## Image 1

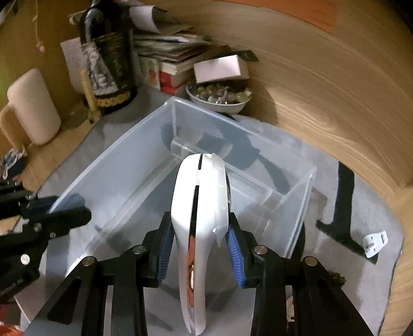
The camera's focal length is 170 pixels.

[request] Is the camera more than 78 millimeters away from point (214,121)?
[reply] yes
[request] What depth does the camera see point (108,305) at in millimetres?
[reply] 103 millimeters.
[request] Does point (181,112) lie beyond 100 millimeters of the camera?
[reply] yes
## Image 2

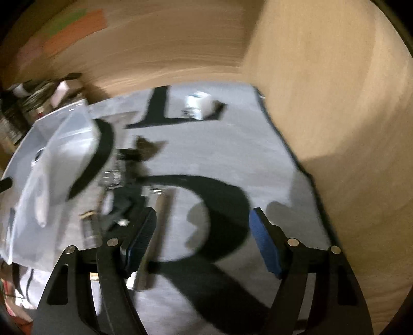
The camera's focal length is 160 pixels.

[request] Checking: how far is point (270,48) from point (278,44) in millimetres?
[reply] 25 millimeters
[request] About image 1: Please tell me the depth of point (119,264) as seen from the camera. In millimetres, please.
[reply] Looks like 60 millimeters.
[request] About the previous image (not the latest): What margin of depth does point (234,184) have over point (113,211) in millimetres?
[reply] Around 38 millimeters deeper.
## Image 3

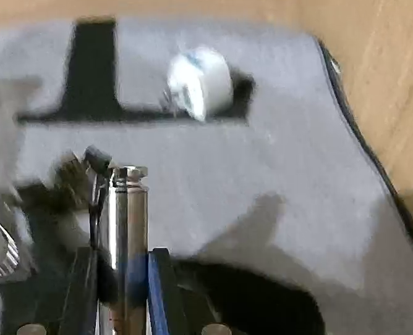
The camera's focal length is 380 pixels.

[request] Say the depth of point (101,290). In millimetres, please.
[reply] Close to 106 millimeters.
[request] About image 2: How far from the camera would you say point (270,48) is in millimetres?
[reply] About 176 millimeters.
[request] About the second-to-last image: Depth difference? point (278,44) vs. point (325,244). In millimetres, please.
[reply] The gap is 47 millimeters.
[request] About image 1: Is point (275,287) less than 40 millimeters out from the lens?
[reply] no
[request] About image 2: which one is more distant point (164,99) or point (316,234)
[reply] That would be point (164,99).
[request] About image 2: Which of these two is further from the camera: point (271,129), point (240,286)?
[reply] I think point (271,129).
